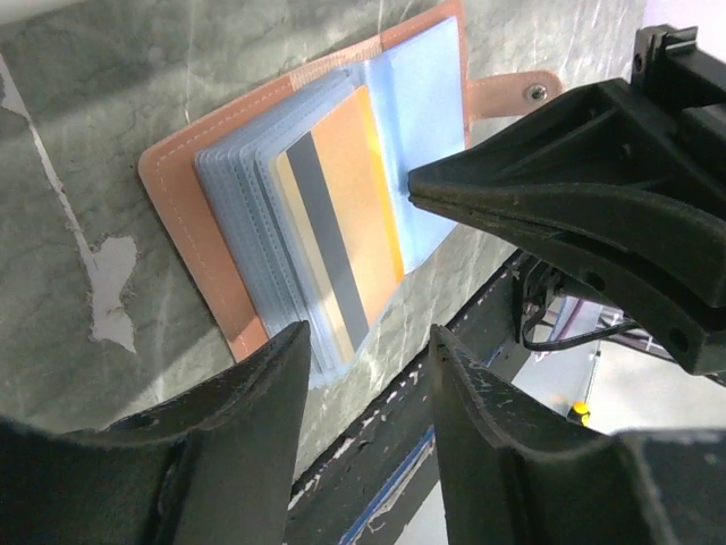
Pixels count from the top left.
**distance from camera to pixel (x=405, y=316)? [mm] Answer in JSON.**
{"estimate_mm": 257}

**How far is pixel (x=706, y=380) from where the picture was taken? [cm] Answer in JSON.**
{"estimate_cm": 88.2}

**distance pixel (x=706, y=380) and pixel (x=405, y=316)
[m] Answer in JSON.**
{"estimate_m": 0.903}

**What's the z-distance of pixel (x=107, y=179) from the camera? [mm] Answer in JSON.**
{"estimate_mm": 122}

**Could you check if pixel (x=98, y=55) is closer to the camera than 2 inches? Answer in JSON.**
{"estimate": false}

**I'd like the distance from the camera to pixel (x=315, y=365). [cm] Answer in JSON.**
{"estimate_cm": 17.5}

